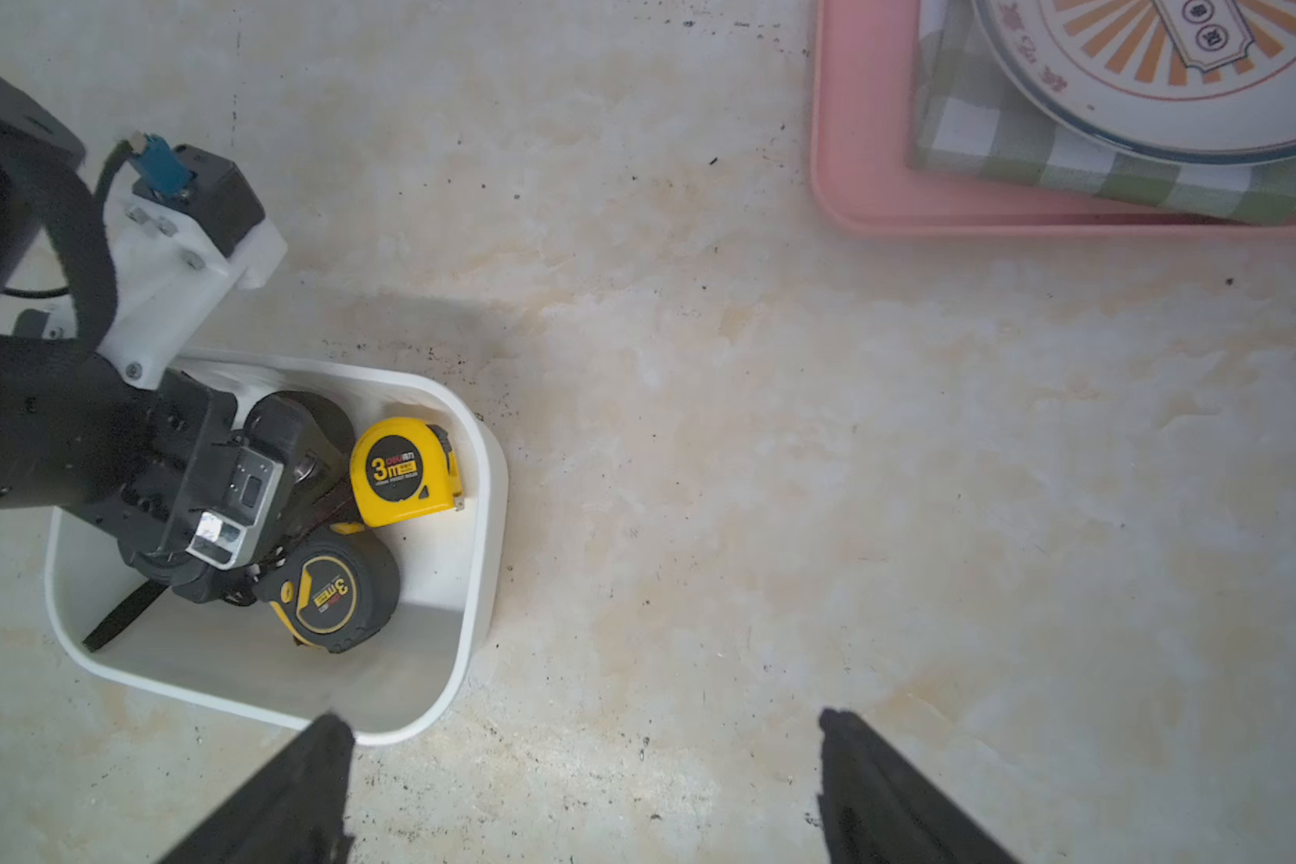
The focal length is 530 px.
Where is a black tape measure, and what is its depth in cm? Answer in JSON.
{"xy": [330, 592], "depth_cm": 27.7}
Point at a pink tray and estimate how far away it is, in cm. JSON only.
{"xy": [878, 196], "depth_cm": 27.4}
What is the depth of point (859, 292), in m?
0.279
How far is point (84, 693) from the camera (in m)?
0.349
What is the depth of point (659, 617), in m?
0.288
